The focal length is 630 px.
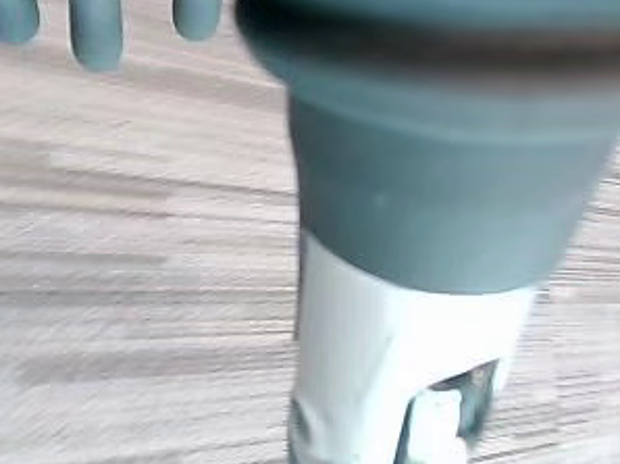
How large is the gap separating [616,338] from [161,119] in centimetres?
95.2

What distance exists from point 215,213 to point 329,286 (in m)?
0.639

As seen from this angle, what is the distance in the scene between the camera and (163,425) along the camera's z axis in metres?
0.662

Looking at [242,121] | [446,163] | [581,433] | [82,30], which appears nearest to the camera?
[446,163]

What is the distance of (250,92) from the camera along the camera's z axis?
29.36 inches

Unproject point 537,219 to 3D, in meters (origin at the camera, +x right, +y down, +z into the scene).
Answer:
(0.022, -0.002, 0.068)

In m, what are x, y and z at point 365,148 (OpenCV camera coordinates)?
(0.005, -0.009, 0.065)

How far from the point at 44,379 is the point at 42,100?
27.2 cm

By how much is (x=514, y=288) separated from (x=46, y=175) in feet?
1.916

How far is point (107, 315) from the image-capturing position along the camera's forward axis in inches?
24.54

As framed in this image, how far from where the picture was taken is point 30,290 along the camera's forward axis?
0.572m

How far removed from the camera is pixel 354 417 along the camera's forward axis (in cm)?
9.0

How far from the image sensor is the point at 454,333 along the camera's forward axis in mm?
77

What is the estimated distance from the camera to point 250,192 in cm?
74.1

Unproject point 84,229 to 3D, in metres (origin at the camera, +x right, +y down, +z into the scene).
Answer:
(-0.228, -0.002, 0.607)

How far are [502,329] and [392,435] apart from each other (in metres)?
0.024

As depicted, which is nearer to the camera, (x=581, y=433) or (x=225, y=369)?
(x=225, y=369)

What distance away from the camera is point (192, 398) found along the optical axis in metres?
0.684

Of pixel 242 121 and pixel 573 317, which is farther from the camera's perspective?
pixel 573 317

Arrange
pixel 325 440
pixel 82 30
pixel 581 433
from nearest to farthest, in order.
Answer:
1. pixel 325 440
2. pixel 82 30
3. pixel 581 433

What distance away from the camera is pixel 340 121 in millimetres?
65

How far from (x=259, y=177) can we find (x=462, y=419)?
0.668m

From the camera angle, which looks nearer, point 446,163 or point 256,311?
point 446,163
